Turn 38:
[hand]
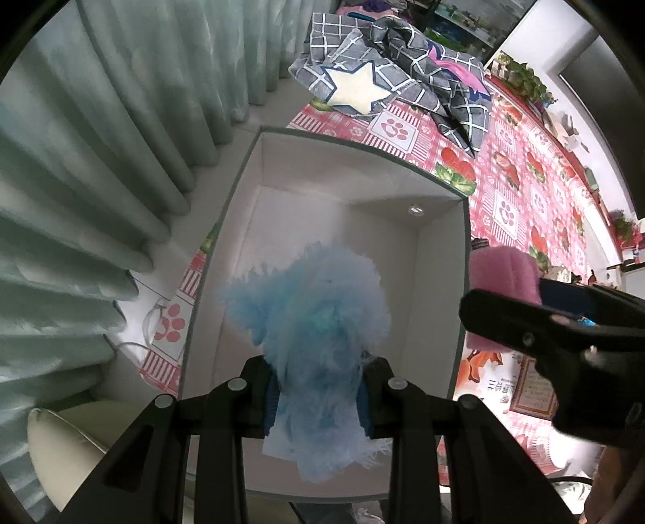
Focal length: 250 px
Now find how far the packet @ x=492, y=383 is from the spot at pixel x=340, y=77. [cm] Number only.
45.7

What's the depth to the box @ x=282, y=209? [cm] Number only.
26.3

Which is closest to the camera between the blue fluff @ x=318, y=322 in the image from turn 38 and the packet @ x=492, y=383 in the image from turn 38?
blue fluff

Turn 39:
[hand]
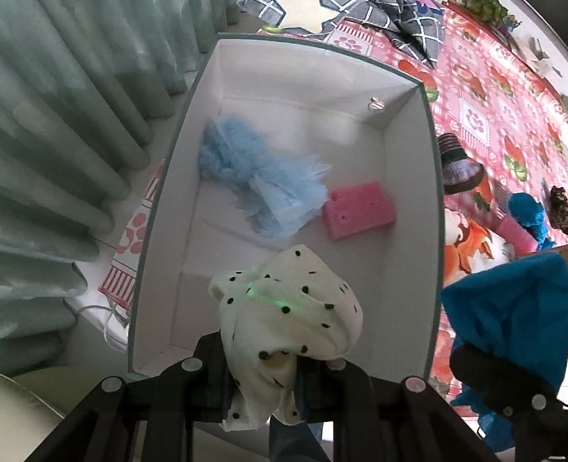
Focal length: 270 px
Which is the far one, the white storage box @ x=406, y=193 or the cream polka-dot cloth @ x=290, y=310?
white storage box

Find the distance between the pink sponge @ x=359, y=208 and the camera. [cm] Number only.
24.9

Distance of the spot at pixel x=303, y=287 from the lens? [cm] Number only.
8.4

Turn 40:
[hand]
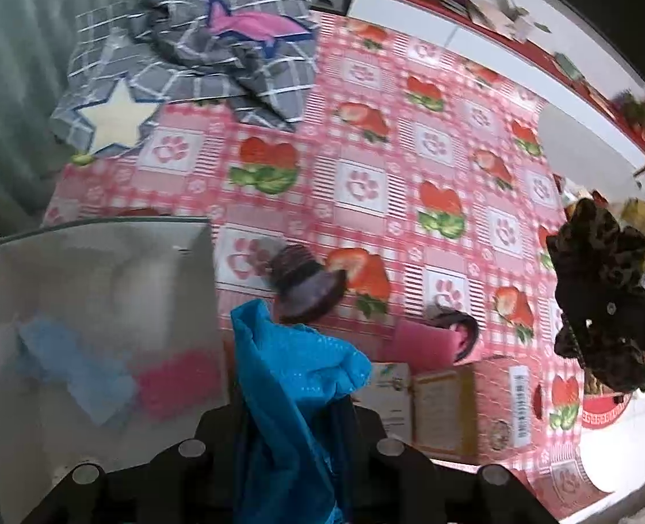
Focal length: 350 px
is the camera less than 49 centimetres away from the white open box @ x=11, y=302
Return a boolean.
true

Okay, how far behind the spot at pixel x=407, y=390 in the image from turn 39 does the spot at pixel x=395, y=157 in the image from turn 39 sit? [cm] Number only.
20.3

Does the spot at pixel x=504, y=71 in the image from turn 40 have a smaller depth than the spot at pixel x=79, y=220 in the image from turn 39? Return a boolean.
false

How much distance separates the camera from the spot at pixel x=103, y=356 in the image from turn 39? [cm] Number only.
66.7

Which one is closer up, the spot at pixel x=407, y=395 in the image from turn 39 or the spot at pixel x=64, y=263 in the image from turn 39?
spot at pixel x=407, y=395 in the image from turn 39

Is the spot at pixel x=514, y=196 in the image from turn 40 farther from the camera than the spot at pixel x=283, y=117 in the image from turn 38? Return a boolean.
false

